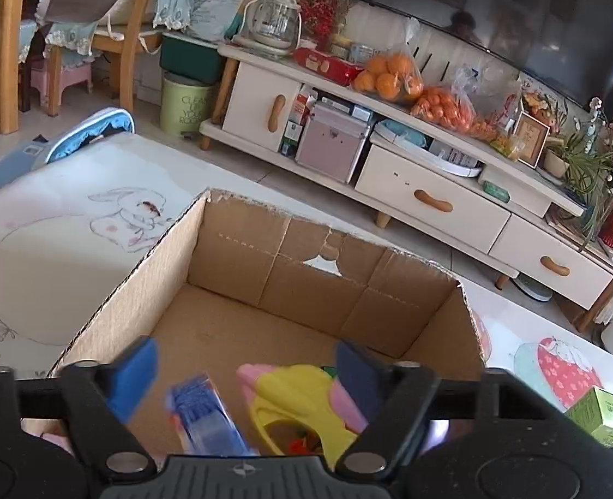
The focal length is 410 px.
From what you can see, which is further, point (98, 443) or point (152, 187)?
point (152, 187)

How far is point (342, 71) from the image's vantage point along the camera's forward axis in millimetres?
1193

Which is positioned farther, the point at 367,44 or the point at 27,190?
the point at 367,44

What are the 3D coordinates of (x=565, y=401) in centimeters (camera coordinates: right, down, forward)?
(30.3, 17.0, 37.2)

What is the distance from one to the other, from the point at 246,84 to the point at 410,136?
1.932 feet

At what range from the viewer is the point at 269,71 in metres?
1.274

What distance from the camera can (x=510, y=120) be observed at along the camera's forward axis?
1.213 m

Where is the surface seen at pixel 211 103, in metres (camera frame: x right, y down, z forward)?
(-0.358, -0.567, 1.471)

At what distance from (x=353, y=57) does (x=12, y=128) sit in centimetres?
129.8

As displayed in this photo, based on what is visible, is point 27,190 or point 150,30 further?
point 150,30

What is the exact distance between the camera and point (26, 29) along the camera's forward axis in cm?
106.9

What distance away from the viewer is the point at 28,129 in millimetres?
1254

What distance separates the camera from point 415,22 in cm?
111.1

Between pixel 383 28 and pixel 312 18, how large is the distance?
10.48 inches

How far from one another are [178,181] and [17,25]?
121.7cm

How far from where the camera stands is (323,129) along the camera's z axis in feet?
4.223

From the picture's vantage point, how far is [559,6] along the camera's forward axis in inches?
40.95

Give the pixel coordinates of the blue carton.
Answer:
(206,419)
